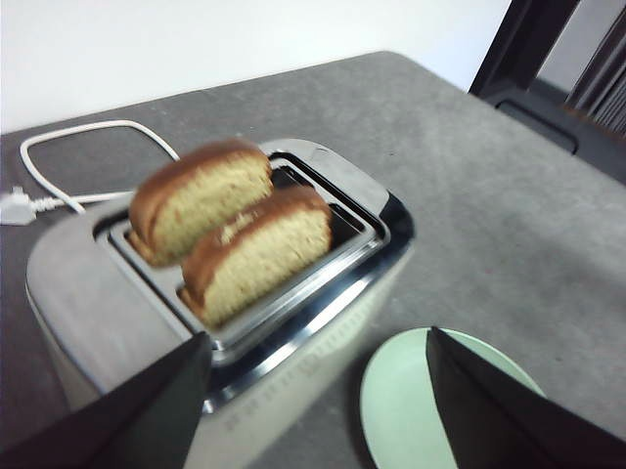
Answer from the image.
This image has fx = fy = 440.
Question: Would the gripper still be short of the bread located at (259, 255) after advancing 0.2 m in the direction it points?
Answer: No

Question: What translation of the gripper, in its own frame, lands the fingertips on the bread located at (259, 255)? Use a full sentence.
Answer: Shift 0.036 m to the left, 0.030 m down and 0.132 m forward.

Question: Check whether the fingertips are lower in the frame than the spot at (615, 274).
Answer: Yes.

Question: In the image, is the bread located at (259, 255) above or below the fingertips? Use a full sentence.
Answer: The bread located at (259, 255) appears above the fingertips in the image.

